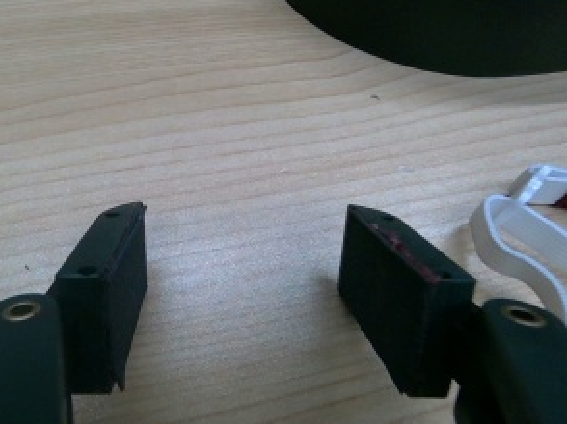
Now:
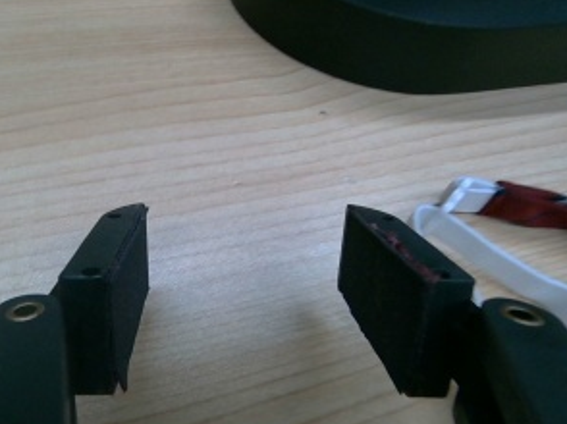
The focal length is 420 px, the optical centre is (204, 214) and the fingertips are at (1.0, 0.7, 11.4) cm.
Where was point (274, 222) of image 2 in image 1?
[325, 213]
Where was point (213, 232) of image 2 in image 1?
[259, 222]
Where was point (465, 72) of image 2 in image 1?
[536, 50]
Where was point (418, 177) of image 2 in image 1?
[483, 165]
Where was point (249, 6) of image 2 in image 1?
out of view
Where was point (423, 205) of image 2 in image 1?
[493, 195]
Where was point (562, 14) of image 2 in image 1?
out of view
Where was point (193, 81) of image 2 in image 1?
[235, 65]
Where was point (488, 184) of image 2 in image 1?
out of view
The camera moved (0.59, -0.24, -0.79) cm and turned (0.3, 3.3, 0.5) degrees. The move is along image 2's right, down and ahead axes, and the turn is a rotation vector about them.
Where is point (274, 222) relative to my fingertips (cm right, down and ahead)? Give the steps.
Match in image 1: (325, 213)
Lens distortion: small
With the camera's turn undone = (325, 213) rotated by (-0.3, -3.3, -0.5) degrees = (299, 214)
Parallax in x = 299 - 274 = 25 px
Pixels from centre = 299 - 204 = 95 px
Depth = (focal length * move right - pixels from centre * move ahead) / parallax = (420 * 0.59 - 95 * (-0.79)) / 25 = (247.8 - (-75.05)) / 25 = 322.85 / 25 = 12.9 cm
Right of the camera = (x - centre x) * depth / focal length = (274 - 204) * 12.9 / 420 = 2.1 cm
Down from the camera = (y - centre y) * depth / focal length = (222 - 214) * 12.9 / 420 = 0.2 cm
From the fingertips = (right, down, depth) - fingertips = (2.1, 0.2, 12.9) - (1.0, 0.7, 11.4) = (1.1, -0.5, 1.5) cm
Would the fingertips close on that exact spot? no
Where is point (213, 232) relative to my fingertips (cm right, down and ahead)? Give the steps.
Match in image 1: (259, 222)
Lens distortion: small
With the camera's turn undone = (259, 222) rotated by (-0.3, -3.3, -0.5) degrees = (235, 224)
Parallax in x = 235 - 213 = 22 px
Pixels from centre = 235 - 204 = 31 px
Depth = (focal length * move right - pixels from centre * move ahead) / parallax = (420 * 0.59 - 31 * (-0.79)) / 22 = (247.8 - (-24.49)) / 22 = 272.29 / 22 = 12.4 cm
Right of the camera = (x - centre x) * depth / focal length = (213 - 204) * 12.4 / 420 = 0.3 cm
Down from the camera = (y - centre y) * depth / focal length = (232 - 214) * 12.4 / 420 = 0.5 cm
From the fingertips = (right, down, depth) - fingertips = (0.3, 0.5, 12.4) - (1.0, 0.7, 11.4) = (-0.7, -0.2, 1.0) cm
Would the fingertips close on that exact spot? maybe
